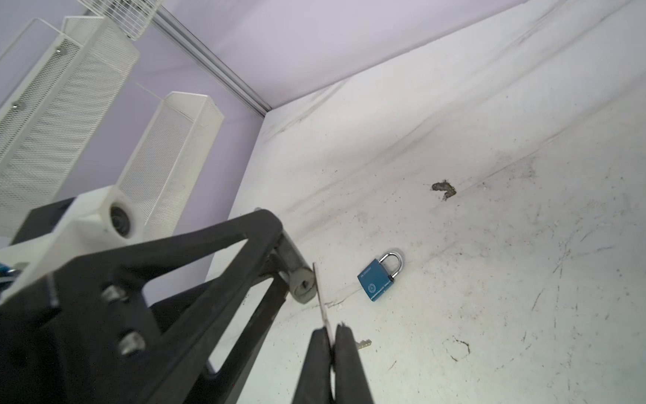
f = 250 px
**Along the viewing direction, how far away is the spot at pixel x=299, y=203?
(A) 492 mm
(B) 1565 mm
(C) 276 mm
(D) 877 mm**
(A)

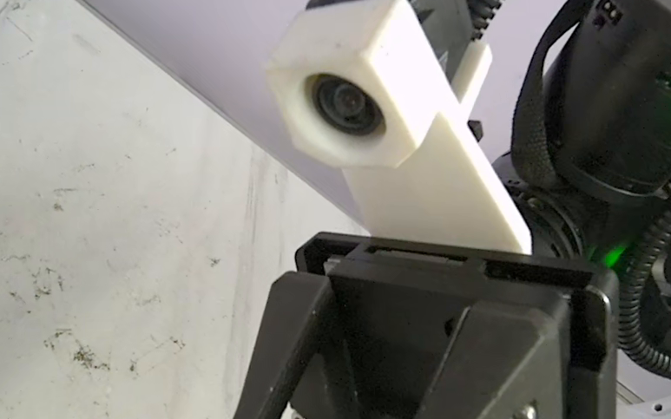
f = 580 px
**Along the viewing direction, how far away is the spot at pixel x=442, y=231?
(A) 125 mm
(B) 176 mm**
(B)

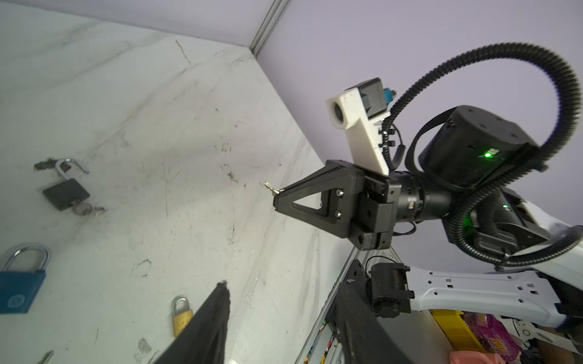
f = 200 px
**Along the viewing direction, how far away is the spot at pixel x=151, y=208?
(A) 530 mm
(B) 317 mm
(C) 190 mm
(D) 114 mm**
(B)

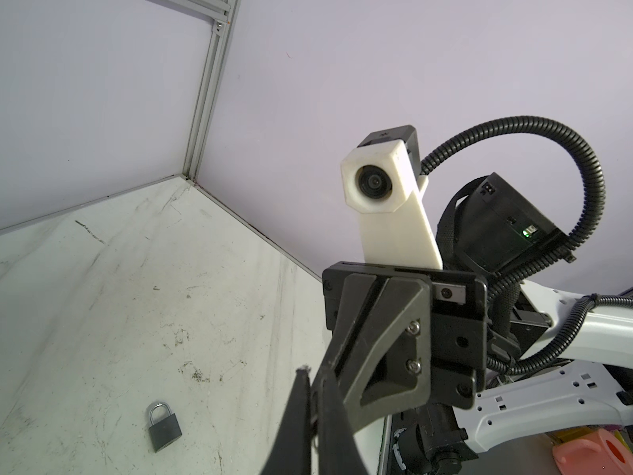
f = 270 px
**Along the viewing direction, how far away is the spot at pixel x=453, y=316?
(A) 156 mm
(B) 225 mm**
(A)

